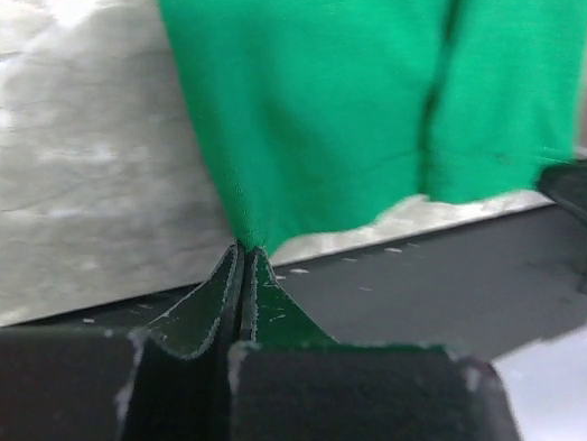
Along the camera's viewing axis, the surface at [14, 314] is 135 millimetres out.
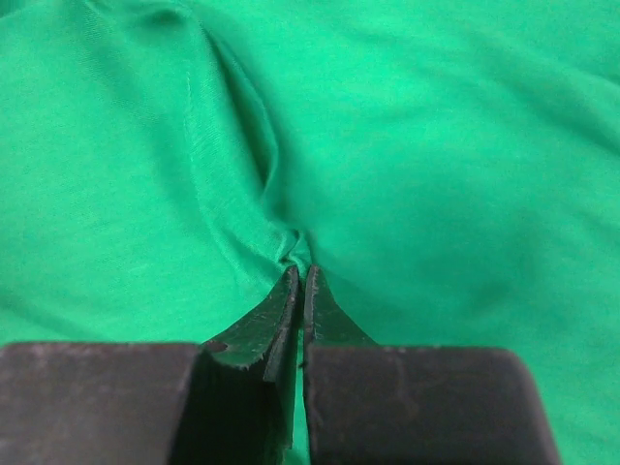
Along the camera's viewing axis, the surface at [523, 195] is 141 millimetres out.
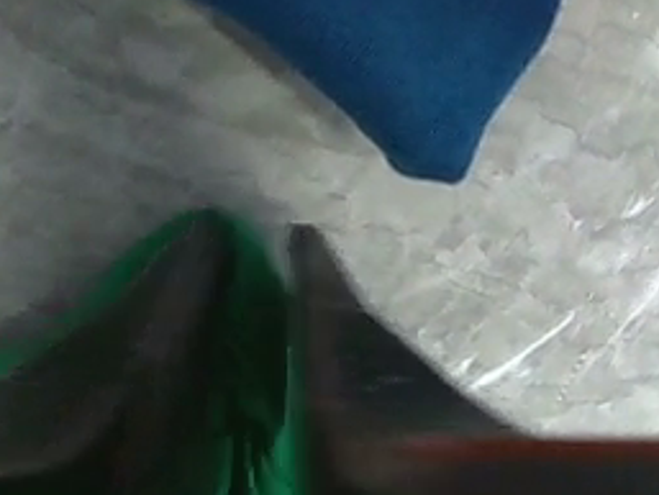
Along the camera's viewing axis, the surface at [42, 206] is 144 millimetres out.
